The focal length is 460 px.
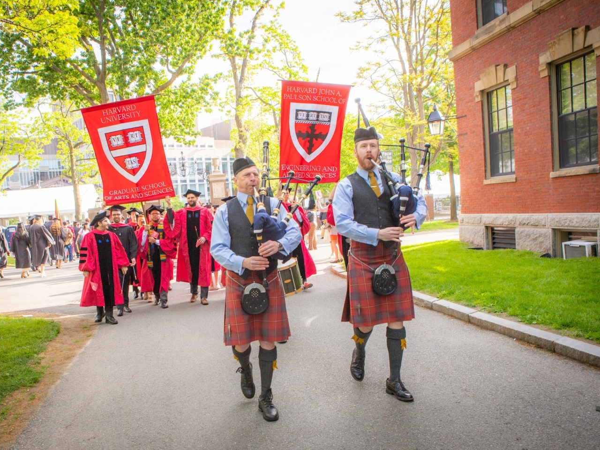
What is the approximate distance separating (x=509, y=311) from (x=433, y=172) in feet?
117

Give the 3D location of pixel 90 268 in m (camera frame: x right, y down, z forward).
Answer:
(-3.53, 0.74, 7.74)

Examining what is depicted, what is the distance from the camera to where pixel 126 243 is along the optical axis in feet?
28.8

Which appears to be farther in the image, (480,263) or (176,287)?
(176,287)

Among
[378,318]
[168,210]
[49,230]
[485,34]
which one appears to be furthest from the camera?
[49,230]

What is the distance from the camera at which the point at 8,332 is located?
7.13 metres

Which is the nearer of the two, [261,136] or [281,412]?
[281,412]

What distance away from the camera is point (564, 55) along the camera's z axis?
9247 millimetres

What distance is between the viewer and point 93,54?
59.5 ft

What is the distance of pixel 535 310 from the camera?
18.7 ft

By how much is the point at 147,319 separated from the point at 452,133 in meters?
23.7

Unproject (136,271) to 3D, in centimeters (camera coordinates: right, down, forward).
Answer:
(-358, 102, 1008)

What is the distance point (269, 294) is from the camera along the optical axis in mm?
3815

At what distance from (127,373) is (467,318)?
4226mm

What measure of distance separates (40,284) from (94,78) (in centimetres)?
949

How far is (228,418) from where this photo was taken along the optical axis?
374cm

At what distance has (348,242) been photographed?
24.6 feet

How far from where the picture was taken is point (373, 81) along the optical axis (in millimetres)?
21919

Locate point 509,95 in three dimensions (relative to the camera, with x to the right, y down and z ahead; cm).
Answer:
(493, -306, 1108)

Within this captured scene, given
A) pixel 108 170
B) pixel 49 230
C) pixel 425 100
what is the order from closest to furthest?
pixel 108 170 < pixel 49 230 < pixel 425 100

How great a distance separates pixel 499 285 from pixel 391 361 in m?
3.98

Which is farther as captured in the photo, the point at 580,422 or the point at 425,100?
the point at 425,100

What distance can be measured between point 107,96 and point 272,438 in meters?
17.7
